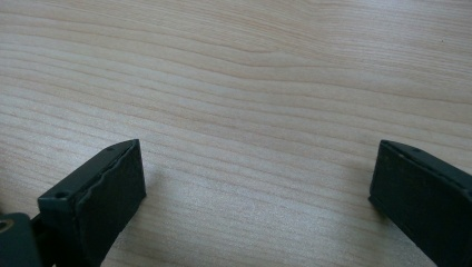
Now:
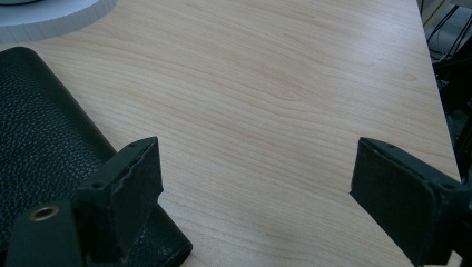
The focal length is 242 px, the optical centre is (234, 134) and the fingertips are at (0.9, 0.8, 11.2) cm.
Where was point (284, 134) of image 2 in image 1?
[251, 107]
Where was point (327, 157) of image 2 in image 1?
[322, 137]
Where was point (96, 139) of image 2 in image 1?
out of view
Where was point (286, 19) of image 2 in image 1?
out of view
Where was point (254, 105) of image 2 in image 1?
[205, 68]
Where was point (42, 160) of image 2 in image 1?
out of view
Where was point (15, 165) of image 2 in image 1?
out of view
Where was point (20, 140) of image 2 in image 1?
out of view
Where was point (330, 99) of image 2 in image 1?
[325, 41]
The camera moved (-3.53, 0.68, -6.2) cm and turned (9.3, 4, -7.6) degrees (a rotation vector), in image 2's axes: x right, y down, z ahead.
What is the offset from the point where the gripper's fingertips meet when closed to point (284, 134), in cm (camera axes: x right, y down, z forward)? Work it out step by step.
Match in image 1: (251, 107)
Lens distortion: small
Corrected for the turn = (251, 107) rotated by (-9.3, -4, 7.6) degrees = (235, 148)
Parallax in x = 235 - 284 = -49 px
Pixels from centre = 235 - 234 = 1 px
Depth = (focal length * move right - pixels from centre * move ahead) / parallax = (242 * (-3.53) - 1 * (-6.2)) / (-49) = (-854.26 - (-6.2)) / (-49) = -848.06 / (-49) = 17.3 cm
Right of the camera = (x - centre x) * depth / focal length = (284 - 234) * 17.3 / 242 = 3.6 cm
Down from the camera = (y - centre y) * depth / focal length = (134 - 134) * 17.3 / 242 = 0.0 cm
Offset = (right, down, depth) - fingertips = (3.6, 0.0, 17.3) - (0.9, 0.8, 11.2) = (2.7, -0.8, 6.1) cm
Between the fingers? no
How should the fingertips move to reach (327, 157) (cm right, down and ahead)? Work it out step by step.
Match in image 1: (322, 137)
Lens distortion: small
Corrected for the turn = (322, 137) rotated by (-9.3, -4, 7.6) degrees = (301, 187)
Parallax in y = 187 - 157 = 30 px
Pixels from centre = 187 - 134 = 53 px
Depth = (focal length * move down - pixels from centre * move ahead) / parallax = (242 * 0.68 - 53 * (-6.2)) / 30 = (164.56 - (-328.6)) / 30 = 493.16 / 30 = 16.4 cm
Right of the camera = (x - centre x) * depth / focal length = (327 - 234) * 16.4 / 242 = 6.3 cm
Down from the camera = (y - centre y) * depth / focal length = (157 - 134) * 16.4 / 242 = 1.6 cm
Offset = (right, down, depth) - fingertips = (6.3, 1.6, 16.4) - (0.9, 0.8, 11.2) = (5.4, 0.8, 5.2) cm
Between the fingers? no
